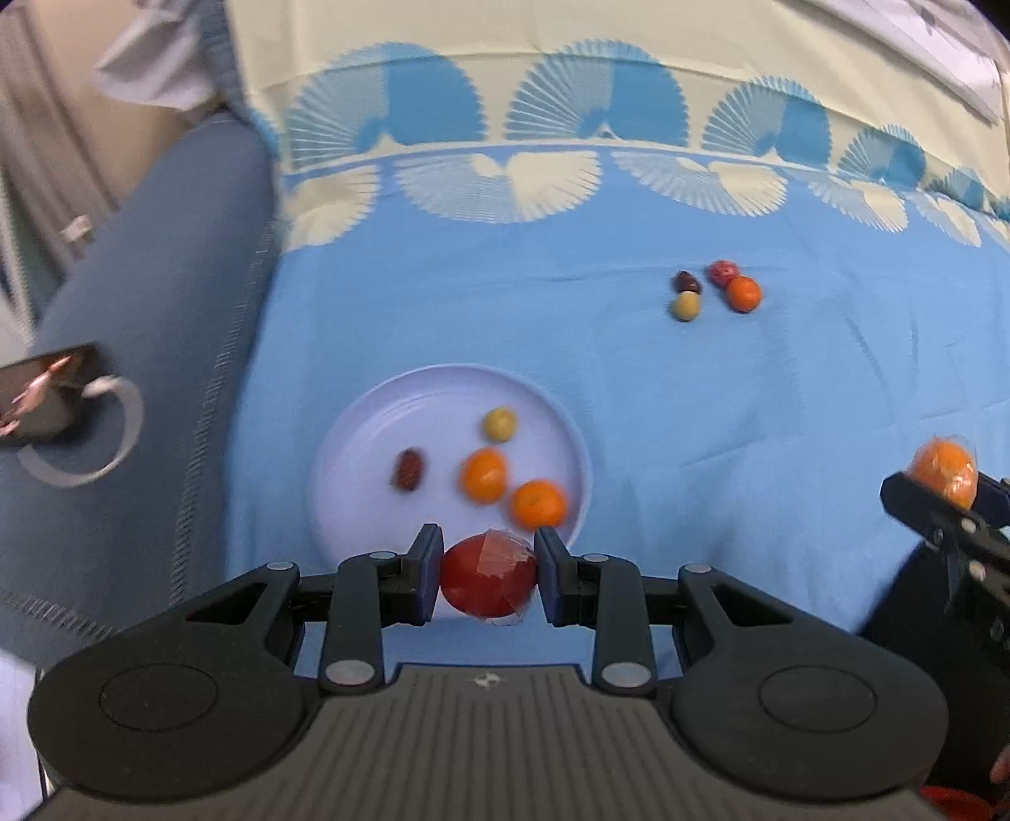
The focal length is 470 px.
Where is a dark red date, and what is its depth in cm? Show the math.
Location: (409, 469)
Edges: (401, 491), (417, 449)
Apparent span = sqrt((417 - 401)^2 + (491 - 449)^2) = 45 px
Actual span: about 3.3 cm
Distance from the camera = focal length * actual span / apparent span = 470 * 3.3 / 45 = 34.5 cm
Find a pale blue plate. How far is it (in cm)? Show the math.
Location: (354, 455)
Edges: (312, 474), (579, 443)
Apparent span = sqrt((579 - 312)^2 + (474 - 443)^2) = 269 px
Actual span: about 20.1 cm
Distance from the camera = focal length * actual span / apparent span = 470 * 20.1 / 269 = 35.1 cm
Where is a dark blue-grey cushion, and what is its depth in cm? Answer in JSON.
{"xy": [158, 304], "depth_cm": 31.3}
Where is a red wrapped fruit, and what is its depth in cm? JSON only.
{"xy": [487, 573], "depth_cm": 12.7}
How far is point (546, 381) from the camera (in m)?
0.40
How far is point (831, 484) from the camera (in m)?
0.32
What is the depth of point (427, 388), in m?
0.39
